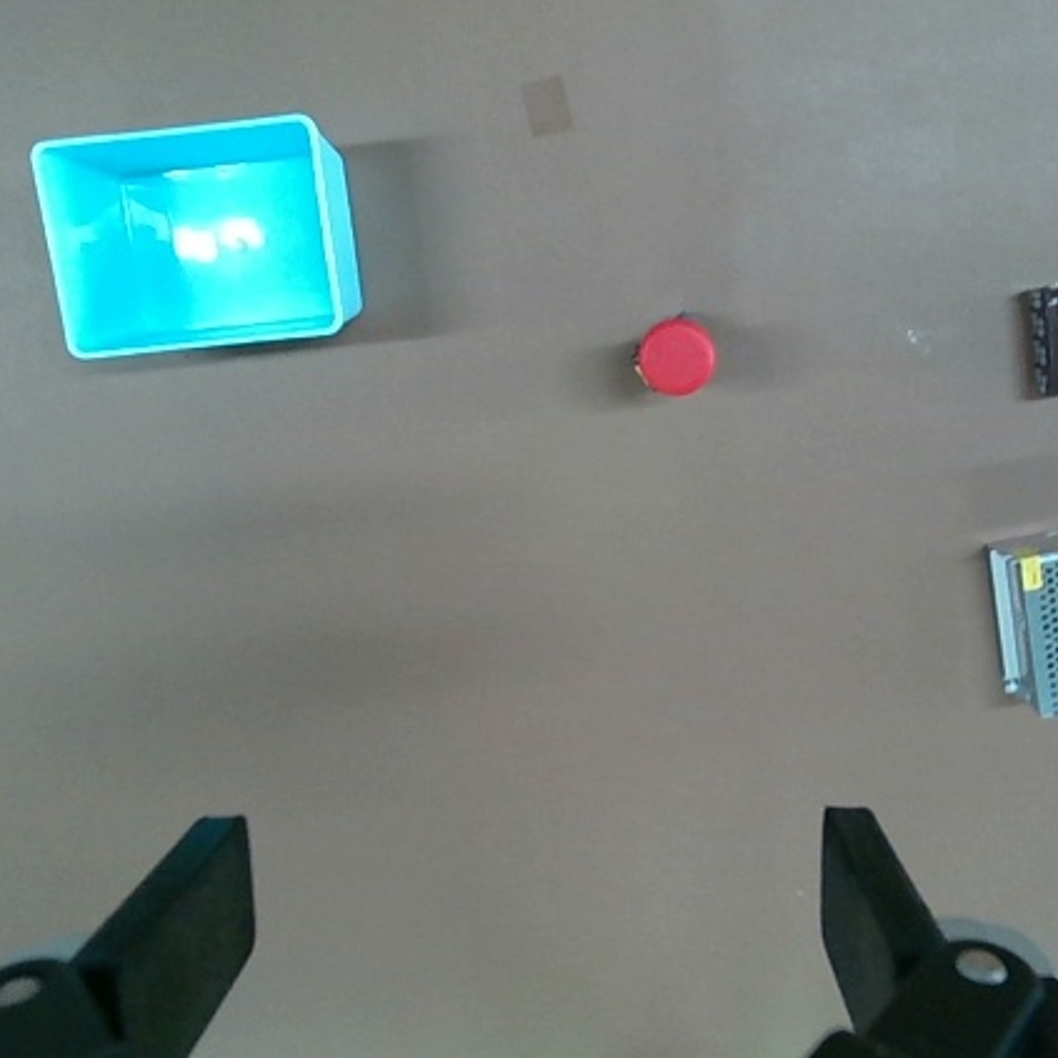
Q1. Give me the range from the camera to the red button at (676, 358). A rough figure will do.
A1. It's roughly 19 inches from the lens.

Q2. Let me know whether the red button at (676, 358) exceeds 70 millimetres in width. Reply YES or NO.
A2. NO

